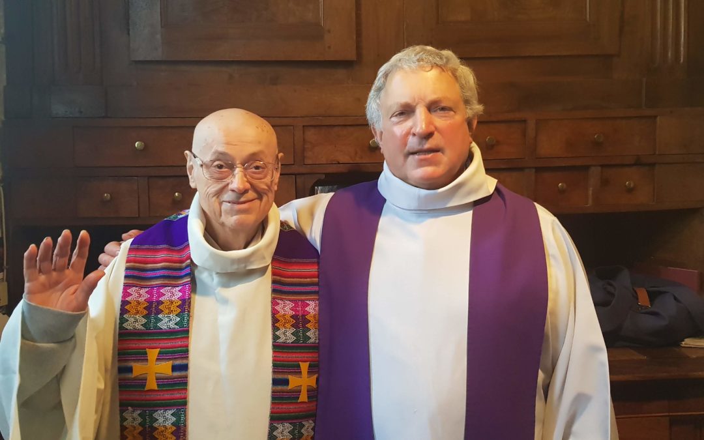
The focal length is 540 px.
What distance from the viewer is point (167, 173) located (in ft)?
6.72

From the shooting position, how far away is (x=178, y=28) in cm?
214

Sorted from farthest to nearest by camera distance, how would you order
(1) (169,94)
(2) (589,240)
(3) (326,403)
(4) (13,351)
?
(2) (589,240) → (1) (169,94) → (3) (326,403) → (4) (13,351)

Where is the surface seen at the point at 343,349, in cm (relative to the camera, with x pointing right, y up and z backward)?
(-2, -35, -145)

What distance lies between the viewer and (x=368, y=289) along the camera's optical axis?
151 centimetres

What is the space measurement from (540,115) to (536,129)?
2.3 inches

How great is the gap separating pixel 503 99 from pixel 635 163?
23.2 inches

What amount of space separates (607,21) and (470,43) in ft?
1.98

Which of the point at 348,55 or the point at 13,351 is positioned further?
the point at 348,55

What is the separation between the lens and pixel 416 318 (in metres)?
1.44

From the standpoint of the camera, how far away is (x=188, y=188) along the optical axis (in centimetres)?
208

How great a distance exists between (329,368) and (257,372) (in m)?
0.20

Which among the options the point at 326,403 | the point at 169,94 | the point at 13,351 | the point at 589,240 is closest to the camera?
the point at 13,351

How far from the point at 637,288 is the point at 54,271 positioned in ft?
6.70

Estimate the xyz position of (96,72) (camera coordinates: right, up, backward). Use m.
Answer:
(-1.02, 0.59, -2.14)

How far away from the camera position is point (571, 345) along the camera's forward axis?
4.75 feet

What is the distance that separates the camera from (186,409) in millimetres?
1339

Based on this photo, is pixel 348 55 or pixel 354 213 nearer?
pixel 354 213

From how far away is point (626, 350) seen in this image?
2045mm

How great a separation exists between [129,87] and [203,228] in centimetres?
102

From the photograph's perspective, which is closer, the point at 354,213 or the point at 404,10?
the point at 354,213

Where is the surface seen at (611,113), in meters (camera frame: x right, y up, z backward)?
(1.05, 0.43, -2.18)

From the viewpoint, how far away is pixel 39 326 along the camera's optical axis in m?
1.18
